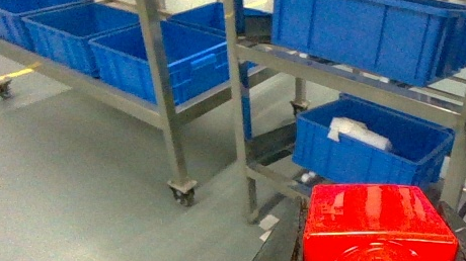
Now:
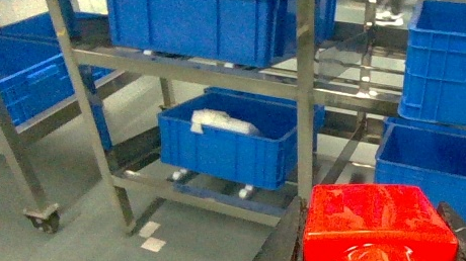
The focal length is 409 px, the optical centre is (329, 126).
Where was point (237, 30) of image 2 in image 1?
[400, 45]
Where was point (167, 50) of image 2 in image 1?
[324, 55]
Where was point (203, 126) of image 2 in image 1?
[340, 135]
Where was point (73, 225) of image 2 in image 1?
[204, 203]
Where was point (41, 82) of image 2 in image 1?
[200, 69]
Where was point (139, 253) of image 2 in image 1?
[257, 243]
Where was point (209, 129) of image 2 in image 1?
[345, 139]
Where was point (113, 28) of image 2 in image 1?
[275, 28]
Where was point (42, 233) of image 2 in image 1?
[179, 204]
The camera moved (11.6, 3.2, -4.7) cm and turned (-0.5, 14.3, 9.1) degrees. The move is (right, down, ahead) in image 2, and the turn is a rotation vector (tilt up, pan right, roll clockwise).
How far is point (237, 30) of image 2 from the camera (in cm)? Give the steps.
Match in image 1: (400, 45)
Lens distortion: small
With the camera's turn undone = (400, 45) rotated by (0.5, -14.3, -9.1) degrees = (284, 40)
Disparity in x = 284 - 237 = 47 px
Pixels from centre = 284 - 329 = -45 px
Depth = (focal length × move right - pixels from centre × move ahead) / disparity = (409 × 11.6 - (-45) × (-4.7)) / 47 = (4744.4 - 211.5) / 47 = 4532.9 / 47 = 96.4 cm
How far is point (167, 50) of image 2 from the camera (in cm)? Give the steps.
Match in image 1: (324, 55)
Lens distortion: small
With the camera's turn undone = (324, 55) rotated by (0.5, -14.3, -9.1) degrees = (208, 59)
Disparity in x = 208 - 167 = 41 px
Pixels from centre = 208 - 329 = -121 px
Depth = (focal length × move right - pixels from centre × move ahead) / disparity = (409 × 11.6 - (-121) × (-4.7)) / 41 = (4744.4 - 568.7) / 41 = 4175.7 / 41 = 101.8 cm
